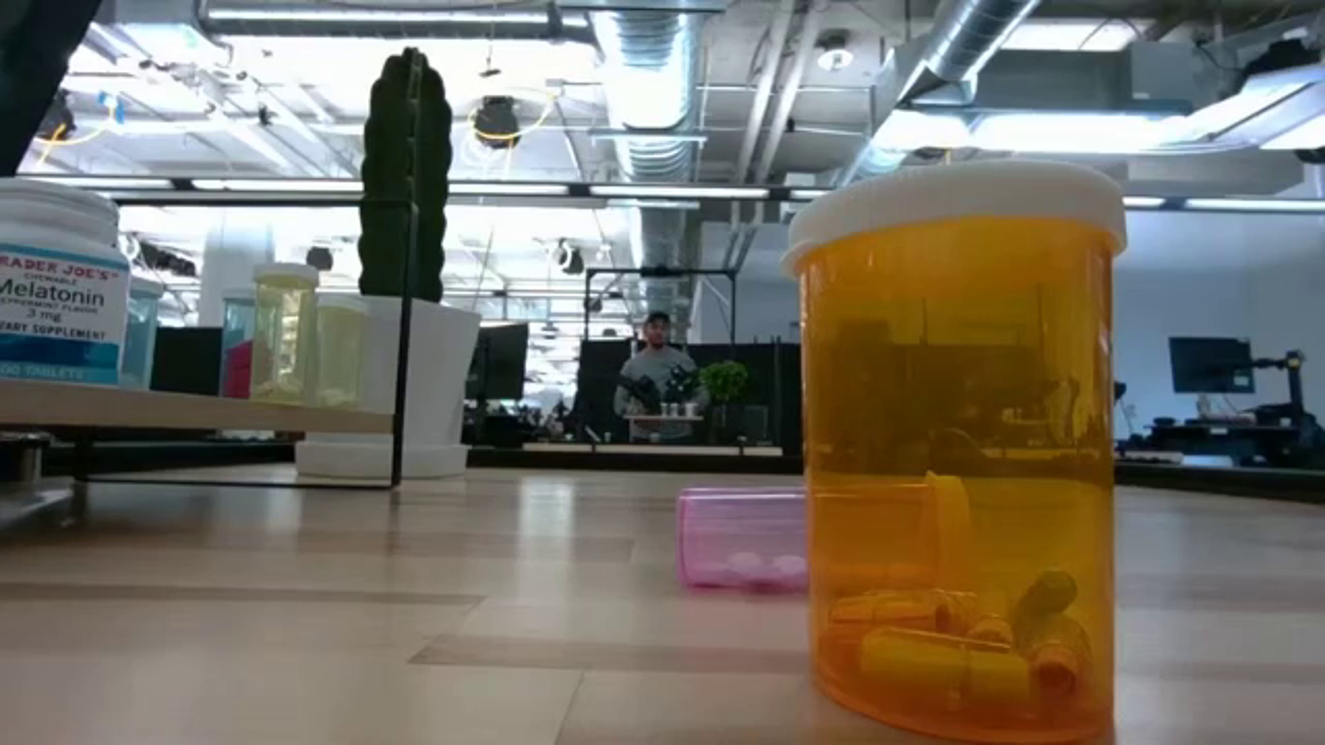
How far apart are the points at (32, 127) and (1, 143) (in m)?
0.022
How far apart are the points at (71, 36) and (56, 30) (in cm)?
1.0
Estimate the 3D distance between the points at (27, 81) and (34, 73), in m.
0.006
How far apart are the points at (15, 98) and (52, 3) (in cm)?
5.9
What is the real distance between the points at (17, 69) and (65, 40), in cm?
3.6
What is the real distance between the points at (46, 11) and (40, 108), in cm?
5.6
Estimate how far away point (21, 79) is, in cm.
39.0
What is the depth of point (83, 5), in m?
0.411
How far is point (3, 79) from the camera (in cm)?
37.9
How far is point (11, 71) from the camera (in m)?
0.382
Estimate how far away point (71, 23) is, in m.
0.407
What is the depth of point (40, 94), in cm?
40.4
